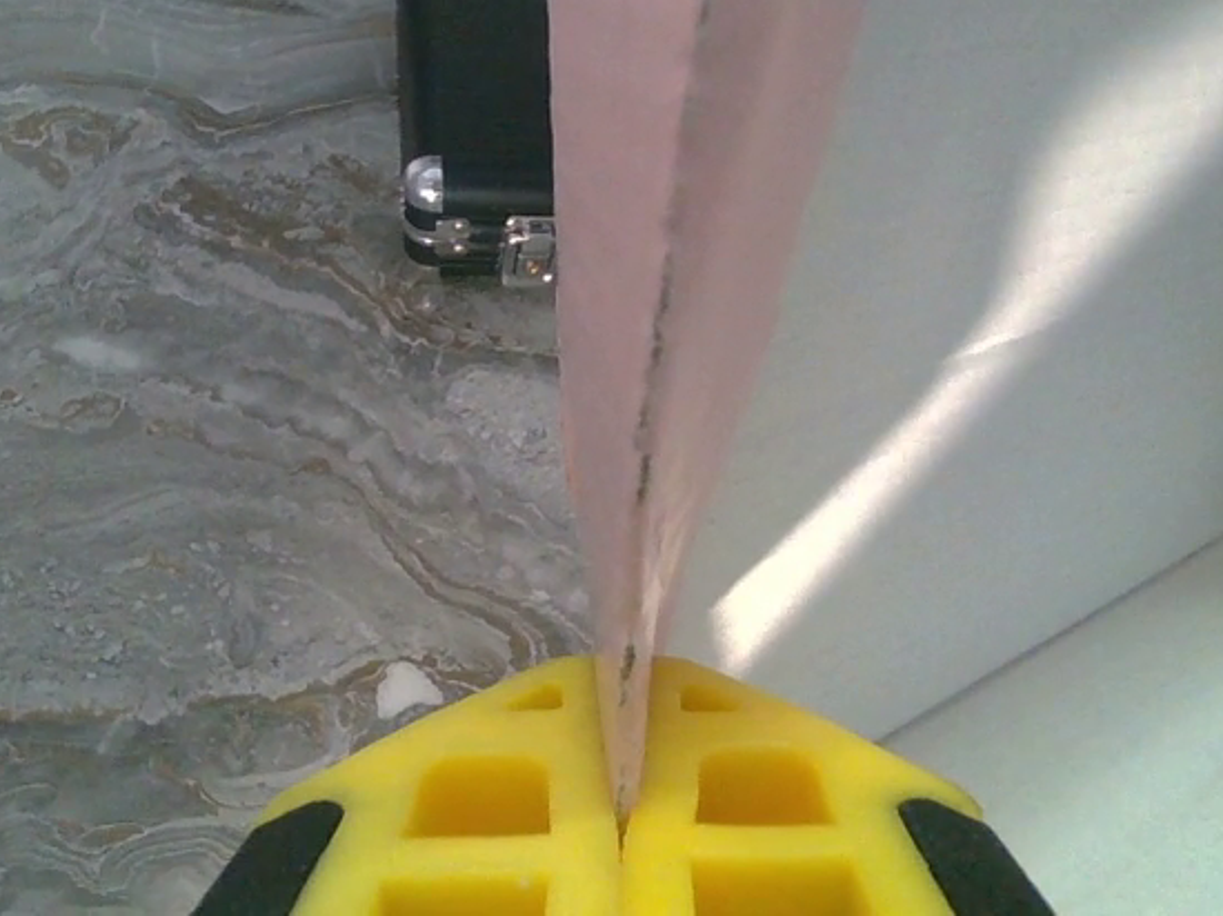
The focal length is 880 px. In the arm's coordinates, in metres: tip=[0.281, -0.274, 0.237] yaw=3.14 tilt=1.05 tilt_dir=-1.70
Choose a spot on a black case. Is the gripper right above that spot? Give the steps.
Black case: at (474, 83)
Going straight down, the gripper lands at: (466, 878)
Gap right in the image ≈ -0.027 m
Gap up in the image ≈ 0.282 m
Image right, in the arm's axes = (cos(yaw), sin(yaw)) = (cos(3.14), sin(3.14)) = (-1.000, 0.002)
Image up, in the arm's axes = (-sin(yaw), cos(yaw)) = (-0.002, -1.000)
Move = gap right · image right + gap up · image up = -0.027 · (-1.000, 0.002) + 0.282 · (-0.002, -1.000) = (0.026, -0.282) m
Goal = tip + move = (0.281, -0.274) + (0.026, -0.282) = (0.307, -0.556) m
Distance to move = √(0.026² + (-0.282)²) = 0.283 m
Lined up (within 0.02 m)? 0.283 ≥ 0.02, so no
